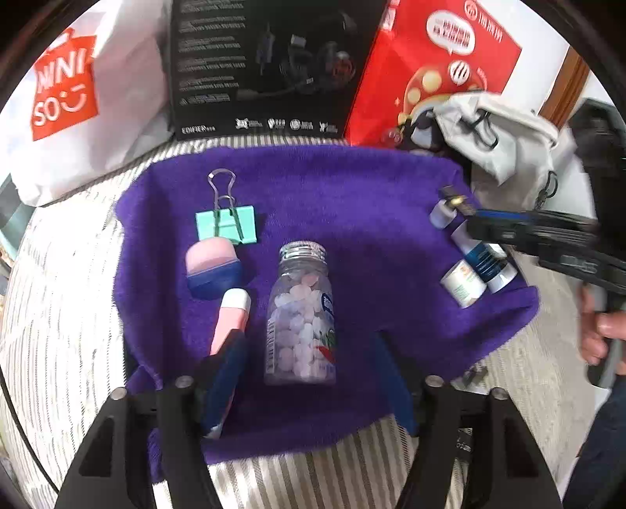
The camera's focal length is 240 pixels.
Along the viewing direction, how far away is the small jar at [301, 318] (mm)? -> I'd say 116 millimeters.
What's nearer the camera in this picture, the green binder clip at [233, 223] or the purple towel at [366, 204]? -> The green binder clip is in front.
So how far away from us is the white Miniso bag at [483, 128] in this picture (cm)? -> 17.8 centimeters.
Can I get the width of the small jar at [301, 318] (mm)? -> The small jar at [301, 318]: about 35 millimeters.
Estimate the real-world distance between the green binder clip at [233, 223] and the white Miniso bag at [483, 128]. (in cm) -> Close to 27.7 centimeters.
